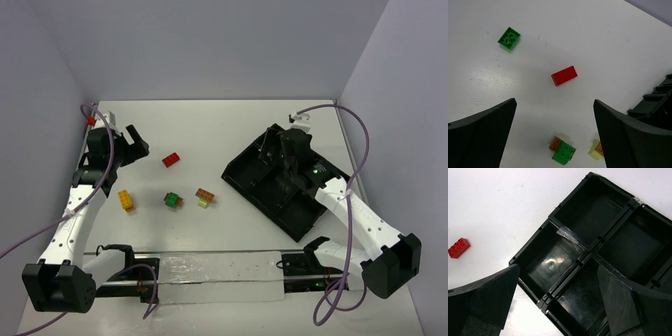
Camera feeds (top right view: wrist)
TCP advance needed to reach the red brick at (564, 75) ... 16.3 centimeters
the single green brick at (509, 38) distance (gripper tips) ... 23.6 centimeters
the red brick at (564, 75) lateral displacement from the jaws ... right 1.6 centimeters
